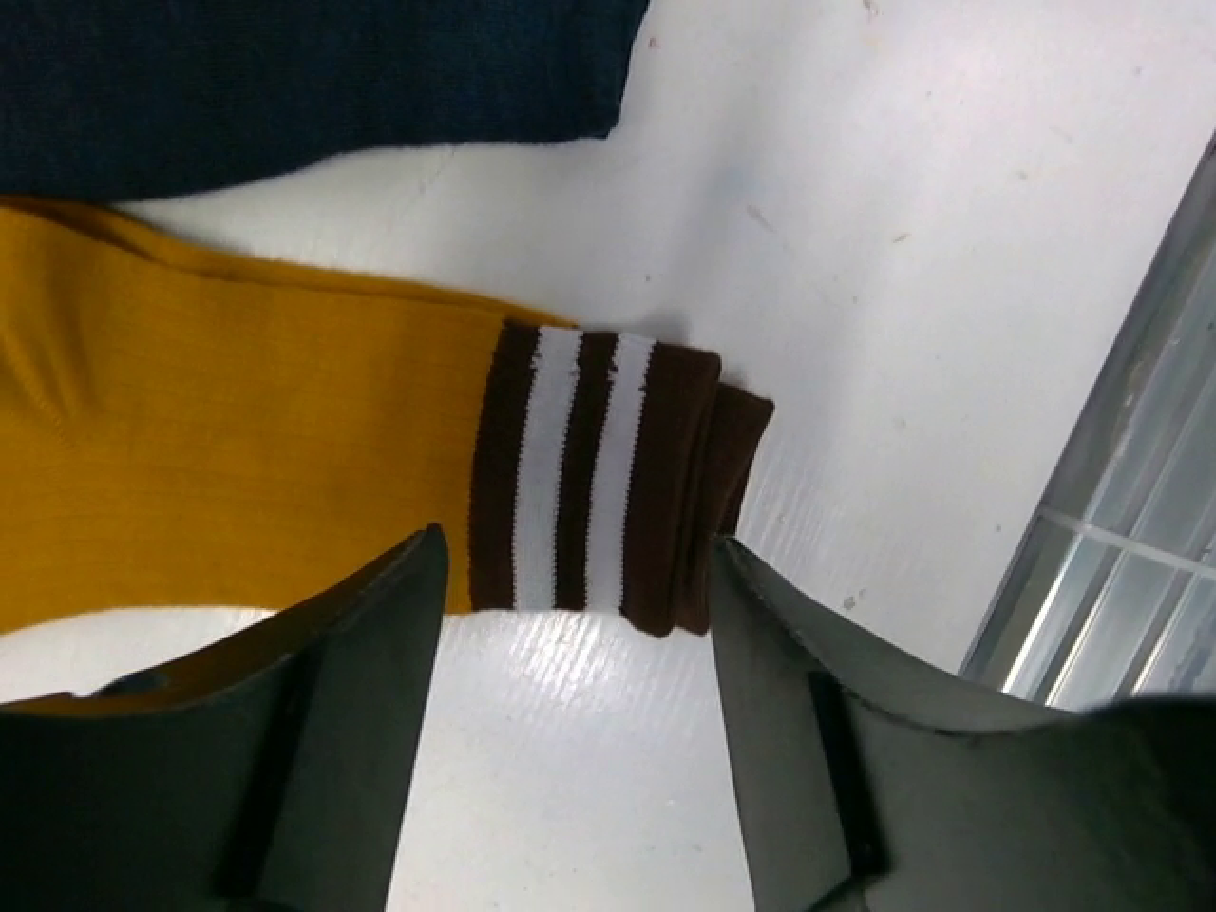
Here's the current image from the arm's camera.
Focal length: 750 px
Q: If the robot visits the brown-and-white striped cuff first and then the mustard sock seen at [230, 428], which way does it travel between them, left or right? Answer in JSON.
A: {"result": "left"}
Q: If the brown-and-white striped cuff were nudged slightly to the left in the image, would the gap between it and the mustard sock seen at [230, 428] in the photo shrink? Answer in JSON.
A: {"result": "yes"}
